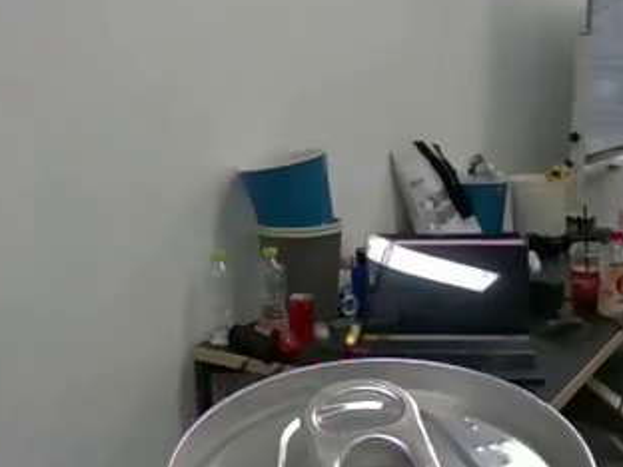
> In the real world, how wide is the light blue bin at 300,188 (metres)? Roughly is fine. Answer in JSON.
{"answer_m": 0.2}
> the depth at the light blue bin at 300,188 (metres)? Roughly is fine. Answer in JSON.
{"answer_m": 1.7}
